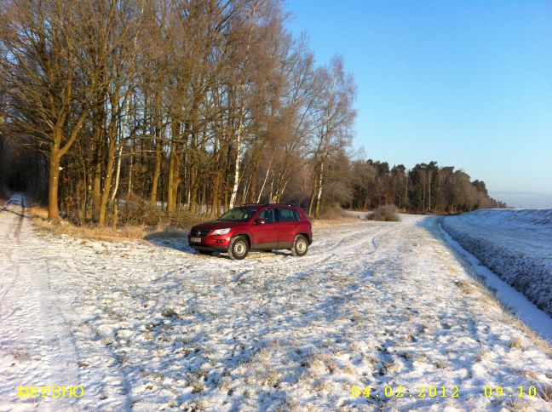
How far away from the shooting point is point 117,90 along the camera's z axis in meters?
15.1

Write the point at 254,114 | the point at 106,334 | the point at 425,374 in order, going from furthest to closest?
the point at 254,114 → the point at 106,334 → the point at 425,374

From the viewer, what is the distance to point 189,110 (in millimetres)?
16641

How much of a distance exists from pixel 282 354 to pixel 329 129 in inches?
1134

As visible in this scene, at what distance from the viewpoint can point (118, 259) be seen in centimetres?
1123

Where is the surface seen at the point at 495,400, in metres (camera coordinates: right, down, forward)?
(2.42, 2.15, 4.08)

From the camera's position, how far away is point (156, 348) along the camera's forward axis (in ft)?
17.0

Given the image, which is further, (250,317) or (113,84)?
(113,84)

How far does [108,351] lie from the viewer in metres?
4.98

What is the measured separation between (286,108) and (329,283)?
16570mm

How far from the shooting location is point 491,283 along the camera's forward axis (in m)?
12.4

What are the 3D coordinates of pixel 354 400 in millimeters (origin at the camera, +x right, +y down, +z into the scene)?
(856, 2114, 4016)

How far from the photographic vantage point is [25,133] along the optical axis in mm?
17641

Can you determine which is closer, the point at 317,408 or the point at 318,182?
the point at 317,408

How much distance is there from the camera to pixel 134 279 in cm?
891

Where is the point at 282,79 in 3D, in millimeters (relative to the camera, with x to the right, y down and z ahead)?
(372, -7370, 21547)

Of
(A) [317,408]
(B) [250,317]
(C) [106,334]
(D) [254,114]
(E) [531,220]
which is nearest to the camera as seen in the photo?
(A) [317,408]

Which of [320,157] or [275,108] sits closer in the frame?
[275,108]

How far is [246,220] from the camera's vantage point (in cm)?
1248

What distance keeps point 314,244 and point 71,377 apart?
13992 mm

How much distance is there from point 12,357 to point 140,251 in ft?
27.1

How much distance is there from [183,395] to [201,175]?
19.6 metres

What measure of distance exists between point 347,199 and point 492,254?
29.1 metres
